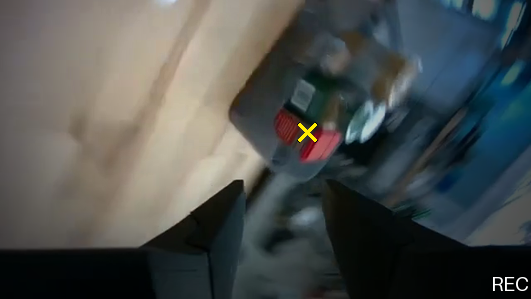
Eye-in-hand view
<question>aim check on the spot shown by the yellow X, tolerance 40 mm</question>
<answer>No.</answer>
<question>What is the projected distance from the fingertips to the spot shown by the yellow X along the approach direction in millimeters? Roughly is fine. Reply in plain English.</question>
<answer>The spot shown by the yellow X: 195 mm.</answer>
